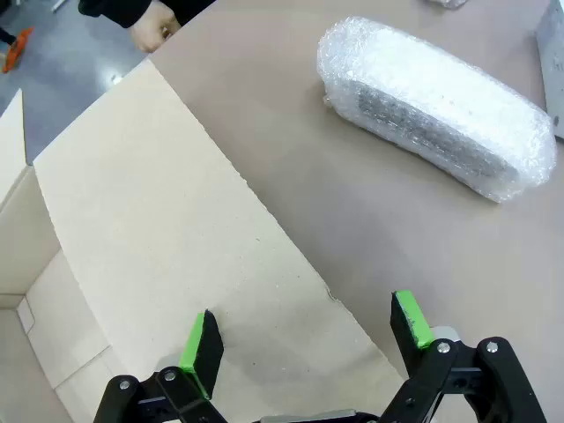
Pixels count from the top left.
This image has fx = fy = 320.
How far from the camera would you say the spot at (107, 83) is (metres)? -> Roughly 1.49 m.
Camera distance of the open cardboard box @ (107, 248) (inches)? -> Somewhere near 6 in.
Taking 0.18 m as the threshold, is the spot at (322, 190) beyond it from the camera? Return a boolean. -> true
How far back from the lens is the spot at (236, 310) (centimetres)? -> Its depth is about 14 cm.
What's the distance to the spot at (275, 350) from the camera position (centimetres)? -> 13 cm or so.
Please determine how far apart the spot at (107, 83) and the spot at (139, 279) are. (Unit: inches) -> I'd say 70 in.
